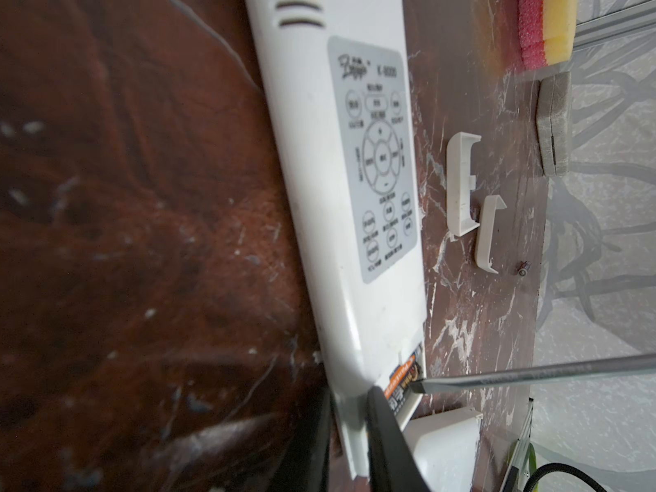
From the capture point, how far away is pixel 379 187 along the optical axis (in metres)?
0.09

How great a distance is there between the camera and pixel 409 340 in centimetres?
11.3

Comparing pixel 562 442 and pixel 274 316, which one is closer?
pixel 274 316

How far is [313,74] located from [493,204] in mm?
186

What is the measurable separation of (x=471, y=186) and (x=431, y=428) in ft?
0.47

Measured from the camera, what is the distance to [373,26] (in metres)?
0.08

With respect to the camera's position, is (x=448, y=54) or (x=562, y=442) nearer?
(x=448, y=54)

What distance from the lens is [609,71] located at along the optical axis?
0.50m

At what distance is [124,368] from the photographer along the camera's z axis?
0.06m

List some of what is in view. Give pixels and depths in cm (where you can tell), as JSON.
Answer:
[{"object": "screwdriver", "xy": [553, 372]}, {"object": "remote", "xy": [340, 191], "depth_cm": 7.5}]

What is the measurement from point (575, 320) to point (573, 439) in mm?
235

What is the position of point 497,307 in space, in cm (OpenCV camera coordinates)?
(18.1, 6.1, 28.2)

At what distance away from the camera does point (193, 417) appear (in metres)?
0.07

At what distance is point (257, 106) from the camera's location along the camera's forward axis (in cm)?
7.2

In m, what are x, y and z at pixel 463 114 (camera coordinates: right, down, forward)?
(0.089, -0.080, 0.173)

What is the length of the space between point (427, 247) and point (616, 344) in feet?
2.10

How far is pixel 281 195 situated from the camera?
3.15 inches

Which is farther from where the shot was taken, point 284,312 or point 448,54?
point 448,54
